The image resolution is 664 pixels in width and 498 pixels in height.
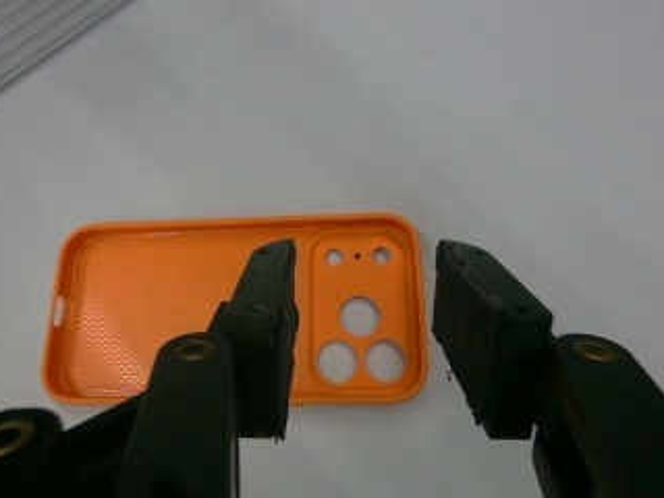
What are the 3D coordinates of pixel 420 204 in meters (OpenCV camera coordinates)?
(0.040, -0.020, 0.204)

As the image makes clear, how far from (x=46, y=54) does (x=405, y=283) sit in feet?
0.715

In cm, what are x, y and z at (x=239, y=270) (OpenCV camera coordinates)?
(-4.0, 0.9, 19.6)

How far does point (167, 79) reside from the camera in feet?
0.742

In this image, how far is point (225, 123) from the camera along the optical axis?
218mm

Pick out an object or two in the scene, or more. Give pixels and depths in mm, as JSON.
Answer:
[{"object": "case", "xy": [158, 301], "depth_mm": 193}]

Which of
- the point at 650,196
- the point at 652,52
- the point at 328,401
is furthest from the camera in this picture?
the point at 652,52

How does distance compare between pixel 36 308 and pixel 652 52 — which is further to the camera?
pixel 652 52

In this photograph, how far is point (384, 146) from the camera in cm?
21.2

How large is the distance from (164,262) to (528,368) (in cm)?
16.5

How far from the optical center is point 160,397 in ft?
0.197

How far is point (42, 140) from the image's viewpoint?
0.219m

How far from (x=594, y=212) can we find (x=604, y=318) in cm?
4.7

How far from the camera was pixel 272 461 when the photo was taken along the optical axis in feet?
0.578

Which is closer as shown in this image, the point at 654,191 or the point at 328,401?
the point at 328,401

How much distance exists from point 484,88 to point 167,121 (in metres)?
0.156

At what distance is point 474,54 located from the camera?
22.4 cm

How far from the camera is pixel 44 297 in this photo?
19.7 cm
